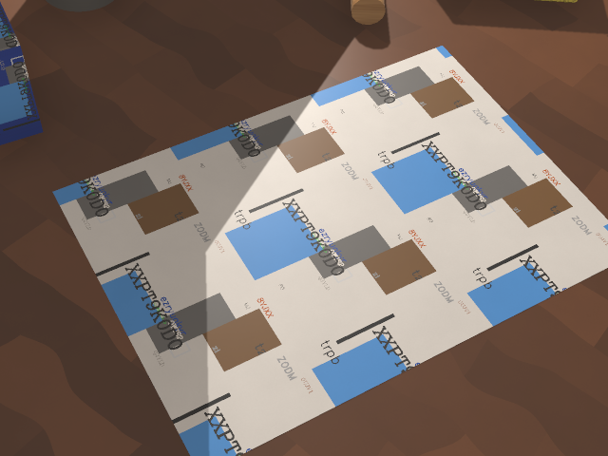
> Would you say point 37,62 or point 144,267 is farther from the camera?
point 37,62
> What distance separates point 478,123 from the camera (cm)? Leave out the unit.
62.4
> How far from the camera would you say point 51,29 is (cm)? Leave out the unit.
66.2
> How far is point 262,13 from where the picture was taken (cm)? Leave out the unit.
68.3
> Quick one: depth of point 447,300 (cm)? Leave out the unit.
53.6
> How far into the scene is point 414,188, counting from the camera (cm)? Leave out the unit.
58.7
